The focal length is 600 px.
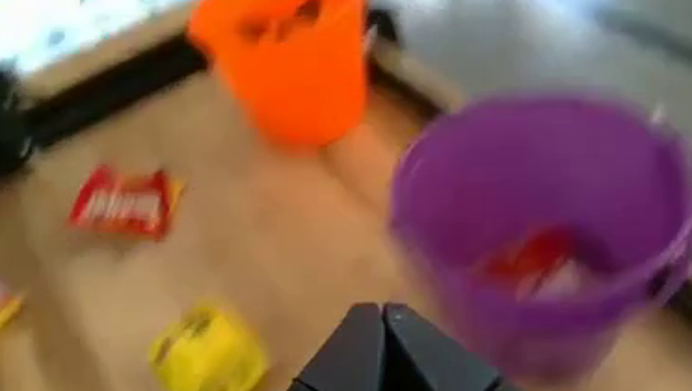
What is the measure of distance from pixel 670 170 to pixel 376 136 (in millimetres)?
262

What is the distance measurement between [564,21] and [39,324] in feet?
6.746

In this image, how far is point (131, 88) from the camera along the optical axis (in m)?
0.642

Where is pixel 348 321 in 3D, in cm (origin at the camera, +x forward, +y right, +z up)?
(9.6, 0.0, -2.0)

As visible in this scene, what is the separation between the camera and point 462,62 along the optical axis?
6.801ft

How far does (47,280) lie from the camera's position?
0.484m

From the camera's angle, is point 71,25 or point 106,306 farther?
point 71,25

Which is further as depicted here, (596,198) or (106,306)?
(106,306)

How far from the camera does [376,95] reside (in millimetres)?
574

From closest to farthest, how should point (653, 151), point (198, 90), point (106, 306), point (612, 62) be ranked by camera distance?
point (653, 151) < point (106, 306) < point (198, 90) < point (612, 62)

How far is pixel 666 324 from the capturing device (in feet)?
1.185

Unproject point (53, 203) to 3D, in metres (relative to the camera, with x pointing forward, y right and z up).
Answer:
(0.553, -0.273, -0.008)

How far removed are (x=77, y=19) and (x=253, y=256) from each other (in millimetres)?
2786

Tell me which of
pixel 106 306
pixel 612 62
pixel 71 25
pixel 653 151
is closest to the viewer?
pixel 653 151

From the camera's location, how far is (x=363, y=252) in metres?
0.444

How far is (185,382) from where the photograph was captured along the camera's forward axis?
0.374 metres

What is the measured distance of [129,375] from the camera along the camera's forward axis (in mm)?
406

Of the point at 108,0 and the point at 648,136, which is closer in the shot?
the point at 648,136

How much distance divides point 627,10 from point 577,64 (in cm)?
34.9

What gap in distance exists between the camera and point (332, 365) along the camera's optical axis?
7.7 centimetres

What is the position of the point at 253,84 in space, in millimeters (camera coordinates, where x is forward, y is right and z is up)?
(492, -75, 89)

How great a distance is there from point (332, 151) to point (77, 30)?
2.634 m

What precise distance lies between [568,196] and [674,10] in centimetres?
201.3
